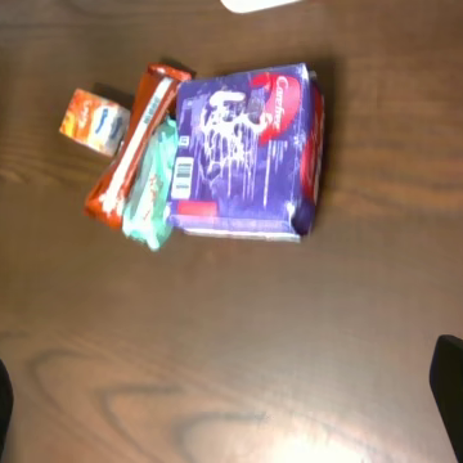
> Does a band rising from the image's bottom edge touch the teal packet at x=148, y=229 before it touches the red-orange packet at x=162, y=79?
yes
> Suppose the robot wants the red-orange packet at x=162, y=79 dead centre in its view. Should it rotate the camera right or left?
left
> Would at least one of these be false in the camera view: 'the teal packet at x=148, y=229 is left of the gripper', 'the gripper is right of the teal packet at x=148, y=229'?
no
> Suppose a haze effect is added that grows stronger toward the bottom of the picture; which of the red-orange packet at x=162, y=79 or the teal packet at x=148, y=229 looks hazier?
the teal packet
